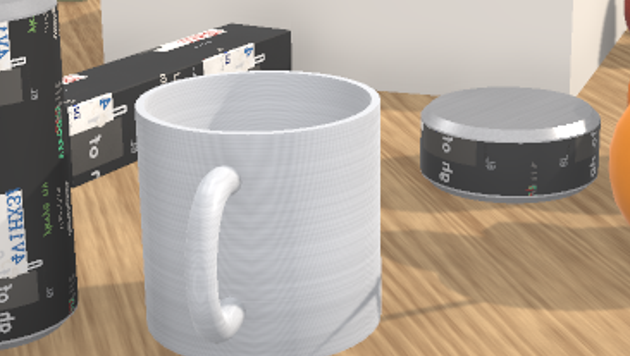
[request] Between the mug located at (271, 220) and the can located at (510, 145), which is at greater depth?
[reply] can
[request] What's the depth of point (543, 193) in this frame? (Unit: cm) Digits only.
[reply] 61.7
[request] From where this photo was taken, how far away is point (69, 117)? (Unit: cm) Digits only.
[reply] 64.1
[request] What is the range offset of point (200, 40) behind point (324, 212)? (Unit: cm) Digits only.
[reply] 31.4
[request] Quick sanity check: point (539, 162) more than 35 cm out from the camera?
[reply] Yes.
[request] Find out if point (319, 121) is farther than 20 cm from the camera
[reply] Yes.
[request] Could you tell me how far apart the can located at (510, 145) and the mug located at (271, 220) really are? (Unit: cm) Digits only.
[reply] 18.8
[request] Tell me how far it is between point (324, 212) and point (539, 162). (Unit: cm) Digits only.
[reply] 18.3
